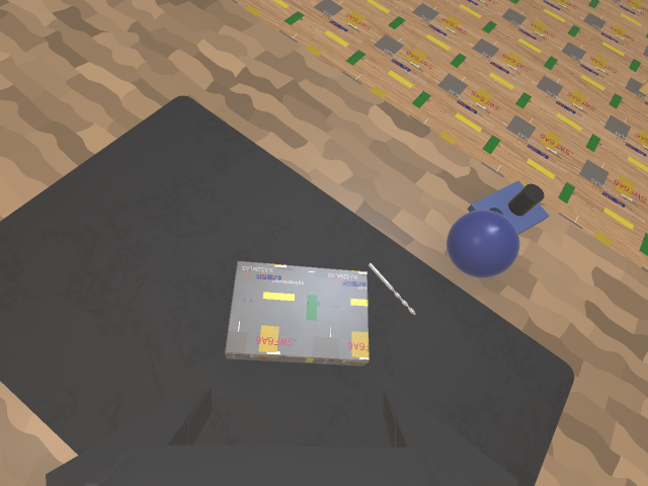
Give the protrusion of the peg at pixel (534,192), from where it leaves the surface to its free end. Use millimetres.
26
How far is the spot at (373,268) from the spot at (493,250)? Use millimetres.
95
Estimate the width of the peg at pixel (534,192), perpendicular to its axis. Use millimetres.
19
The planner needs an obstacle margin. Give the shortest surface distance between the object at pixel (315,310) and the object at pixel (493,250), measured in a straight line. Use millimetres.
73
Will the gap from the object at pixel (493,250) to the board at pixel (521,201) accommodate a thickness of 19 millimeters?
Nope.
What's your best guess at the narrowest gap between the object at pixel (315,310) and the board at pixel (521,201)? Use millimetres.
133
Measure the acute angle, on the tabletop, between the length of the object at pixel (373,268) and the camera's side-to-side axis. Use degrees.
50
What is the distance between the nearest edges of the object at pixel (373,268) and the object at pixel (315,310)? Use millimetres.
14
